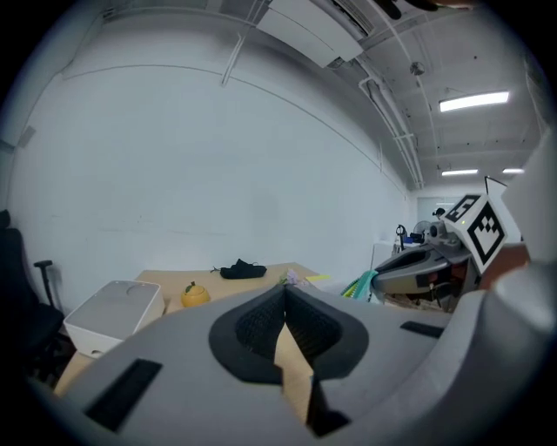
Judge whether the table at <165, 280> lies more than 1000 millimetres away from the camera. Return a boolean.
False
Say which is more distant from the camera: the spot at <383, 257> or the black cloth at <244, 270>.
The spot at <383, 257>.
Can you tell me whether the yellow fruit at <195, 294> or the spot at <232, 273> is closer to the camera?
The yellow fruit at <195, 294>.
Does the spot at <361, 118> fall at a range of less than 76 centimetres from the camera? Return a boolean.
False
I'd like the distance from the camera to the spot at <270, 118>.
0.846 metres.
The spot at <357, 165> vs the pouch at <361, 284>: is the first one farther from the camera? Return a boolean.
True
